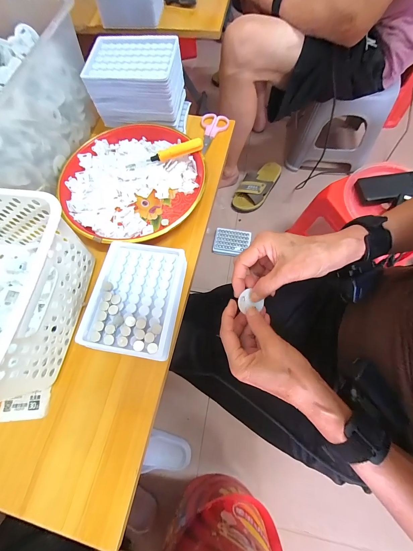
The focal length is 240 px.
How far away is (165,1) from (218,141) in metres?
0.450

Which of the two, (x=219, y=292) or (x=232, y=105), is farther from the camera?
(x=232, y=105)

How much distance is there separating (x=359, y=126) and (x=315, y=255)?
1.172 metres

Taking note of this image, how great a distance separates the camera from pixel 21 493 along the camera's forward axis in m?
0.243

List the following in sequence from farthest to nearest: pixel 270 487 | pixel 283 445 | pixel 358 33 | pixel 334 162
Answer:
1. pixel 334 162
2. pixel 270 487
3. pixel 358 33
4. pixel 283 445

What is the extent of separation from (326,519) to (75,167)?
3.244 feet

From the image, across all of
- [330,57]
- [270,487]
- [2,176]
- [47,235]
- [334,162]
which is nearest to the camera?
[47,235]

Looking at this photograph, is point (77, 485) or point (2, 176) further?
point (2, 176)

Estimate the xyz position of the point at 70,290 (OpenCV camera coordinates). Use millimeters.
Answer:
(-158, 17, 274)

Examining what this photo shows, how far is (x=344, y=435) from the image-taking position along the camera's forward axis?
0.204 m

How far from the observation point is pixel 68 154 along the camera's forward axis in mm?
384

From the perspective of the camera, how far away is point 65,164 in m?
0.373

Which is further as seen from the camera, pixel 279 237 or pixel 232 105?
pixel 232 105

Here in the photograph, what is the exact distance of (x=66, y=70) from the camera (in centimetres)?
34.7

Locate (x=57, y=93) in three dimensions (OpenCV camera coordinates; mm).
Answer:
(-213, -259, 335)

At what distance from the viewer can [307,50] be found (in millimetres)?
566

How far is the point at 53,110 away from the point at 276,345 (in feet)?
1.400

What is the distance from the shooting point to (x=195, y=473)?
2.111 feet

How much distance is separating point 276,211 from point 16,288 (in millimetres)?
867

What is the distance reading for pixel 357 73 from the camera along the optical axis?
0.623 metres

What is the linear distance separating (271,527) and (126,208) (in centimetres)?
70.9

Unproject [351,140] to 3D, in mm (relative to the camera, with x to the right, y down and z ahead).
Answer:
(679, -632, 1104)

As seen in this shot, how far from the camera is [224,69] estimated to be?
58.8cm
